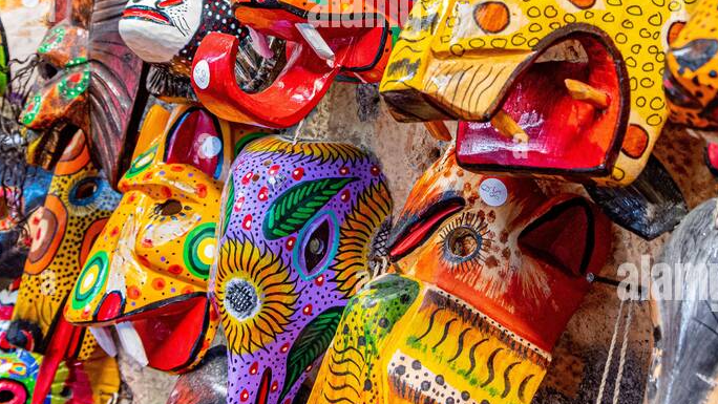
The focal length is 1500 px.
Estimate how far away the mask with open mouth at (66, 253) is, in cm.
183.5
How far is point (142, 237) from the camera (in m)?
1.56
